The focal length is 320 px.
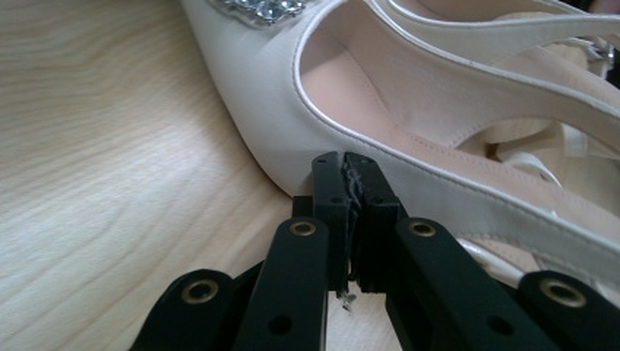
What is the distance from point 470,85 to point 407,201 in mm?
52

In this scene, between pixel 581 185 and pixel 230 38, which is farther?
pixel 581 185

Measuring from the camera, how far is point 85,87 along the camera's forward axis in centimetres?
10.5

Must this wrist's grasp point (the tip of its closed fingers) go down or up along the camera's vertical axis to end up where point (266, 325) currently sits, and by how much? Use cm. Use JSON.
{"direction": "down", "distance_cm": 1.6}

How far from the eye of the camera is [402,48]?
0.413ft

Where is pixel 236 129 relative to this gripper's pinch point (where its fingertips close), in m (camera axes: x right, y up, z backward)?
(-0.040, 0.025, -0.014)

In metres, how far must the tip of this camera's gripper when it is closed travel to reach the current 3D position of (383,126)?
0.04

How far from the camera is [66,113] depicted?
3.93 inches

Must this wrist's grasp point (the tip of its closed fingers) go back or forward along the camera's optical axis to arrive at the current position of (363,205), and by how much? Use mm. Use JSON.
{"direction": "back", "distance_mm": 33}

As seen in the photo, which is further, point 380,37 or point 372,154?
point 380,37

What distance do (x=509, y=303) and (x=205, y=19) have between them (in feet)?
0.43

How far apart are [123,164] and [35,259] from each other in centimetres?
3.5

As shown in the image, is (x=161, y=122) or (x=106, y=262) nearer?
(x=106, y=262)

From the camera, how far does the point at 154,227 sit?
0.10 m

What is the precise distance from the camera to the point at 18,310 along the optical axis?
8.1 cm

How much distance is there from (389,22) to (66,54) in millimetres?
116

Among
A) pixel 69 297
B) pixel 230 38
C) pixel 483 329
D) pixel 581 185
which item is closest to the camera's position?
pixel 483 329

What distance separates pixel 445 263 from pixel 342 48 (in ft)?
0.38

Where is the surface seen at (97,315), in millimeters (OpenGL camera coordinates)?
(-59, -39, -88)

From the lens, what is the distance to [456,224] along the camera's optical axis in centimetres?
9.3

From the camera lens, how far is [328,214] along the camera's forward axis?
0.08 metres

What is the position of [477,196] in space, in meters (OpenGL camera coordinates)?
(0.048, -0.006, -0.089)

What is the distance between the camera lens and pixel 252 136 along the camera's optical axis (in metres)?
0.12

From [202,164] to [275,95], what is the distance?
0.04 meters

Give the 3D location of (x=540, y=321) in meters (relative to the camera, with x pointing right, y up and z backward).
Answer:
(0.040, -0.025, -0.054)

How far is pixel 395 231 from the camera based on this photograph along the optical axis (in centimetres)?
7.2

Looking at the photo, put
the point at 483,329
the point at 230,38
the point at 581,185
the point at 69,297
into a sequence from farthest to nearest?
the point at 581,185
the point at 230,38
the point at 69,297
the point at 483,329
